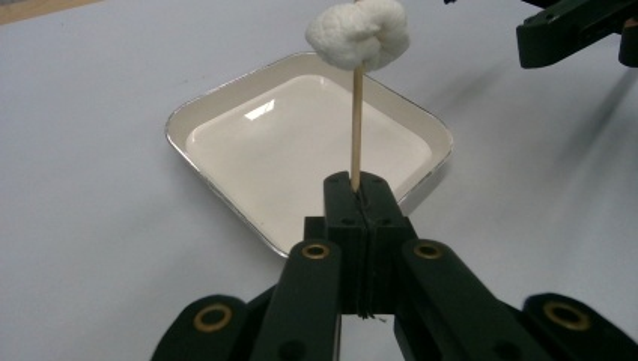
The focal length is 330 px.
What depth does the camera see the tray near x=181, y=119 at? 218 mm
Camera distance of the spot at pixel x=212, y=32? 318 mm
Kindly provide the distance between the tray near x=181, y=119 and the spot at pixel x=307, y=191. 99 mm
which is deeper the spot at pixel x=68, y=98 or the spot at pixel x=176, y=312 The spot at pixel x=68, y=98
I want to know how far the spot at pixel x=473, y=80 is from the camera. 301 mm
